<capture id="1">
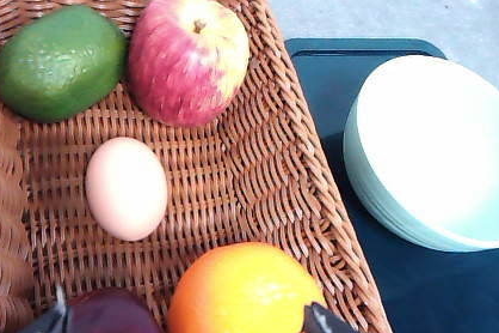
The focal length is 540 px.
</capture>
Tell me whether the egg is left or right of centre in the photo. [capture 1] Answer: left
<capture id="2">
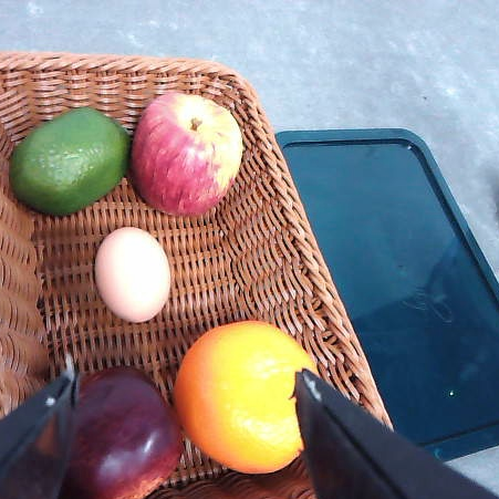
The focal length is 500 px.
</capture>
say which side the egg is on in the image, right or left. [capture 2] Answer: left
